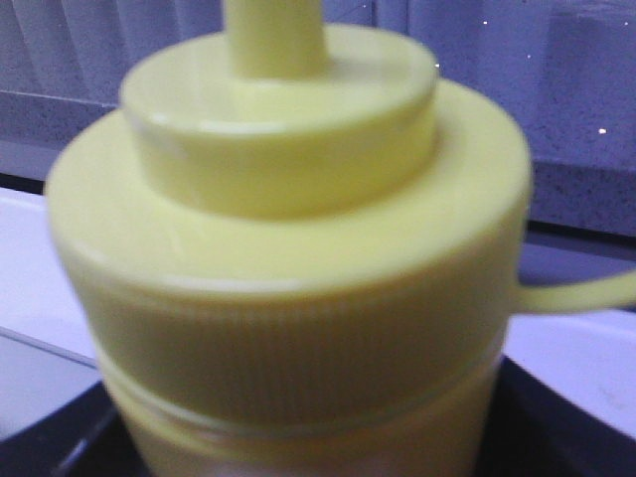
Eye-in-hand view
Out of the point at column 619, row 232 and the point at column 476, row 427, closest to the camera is the point at column 476, row 427.
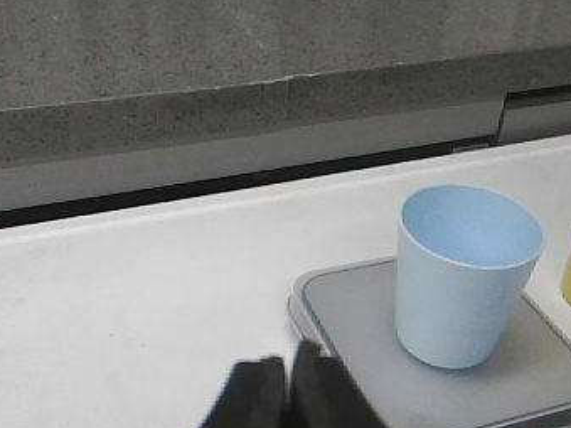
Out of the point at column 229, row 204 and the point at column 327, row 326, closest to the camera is the point at column 327, row 326.
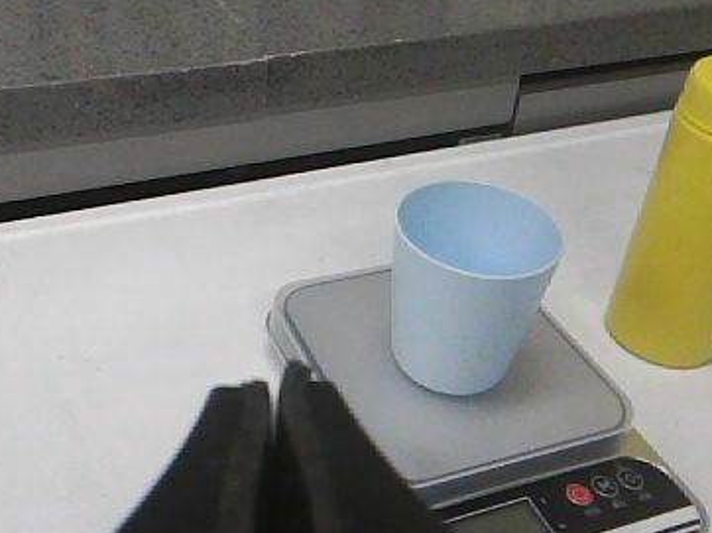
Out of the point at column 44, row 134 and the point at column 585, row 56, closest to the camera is the point at column 44, row 134.
